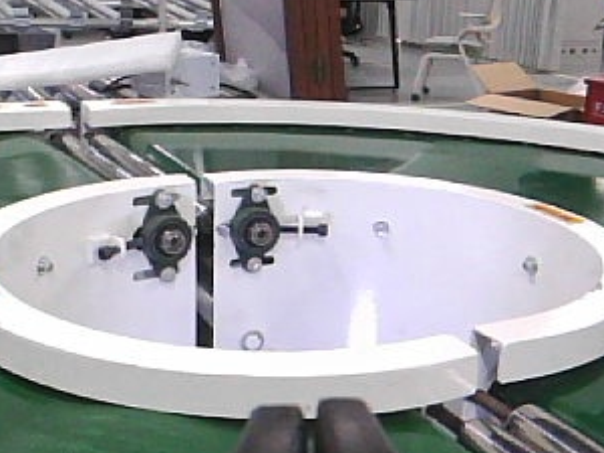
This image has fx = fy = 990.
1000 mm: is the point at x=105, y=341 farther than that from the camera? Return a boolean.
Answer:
False
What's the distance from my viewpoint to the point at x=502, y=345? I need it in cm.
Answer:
71 cm.
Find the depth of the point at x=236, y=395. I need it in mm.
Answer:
Somewhere near 653 mm.
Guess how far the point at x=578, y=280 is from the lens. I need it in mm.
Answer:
954 mm, roughly.
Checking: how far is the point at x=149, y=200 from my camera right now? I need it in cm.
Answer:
Maybe 111 cm.
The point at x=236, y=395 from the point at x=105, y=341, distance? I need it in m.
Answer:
Estimated: 0.10 m.
